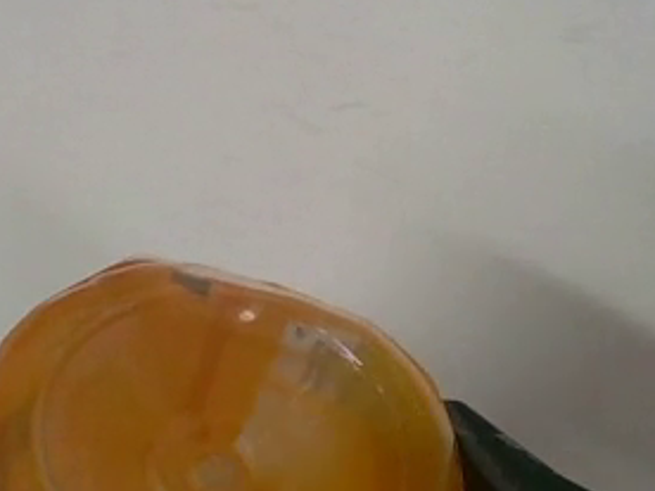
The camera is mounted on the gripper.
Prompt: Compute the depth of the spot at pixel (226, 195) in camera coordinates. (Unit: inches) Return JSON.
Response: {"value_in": 12.5}

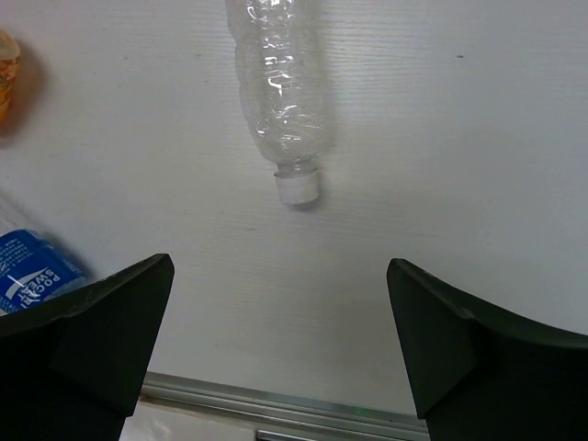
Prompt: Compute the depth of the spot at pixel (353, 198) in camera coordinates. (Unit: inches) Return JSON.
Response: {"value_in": 11.5}

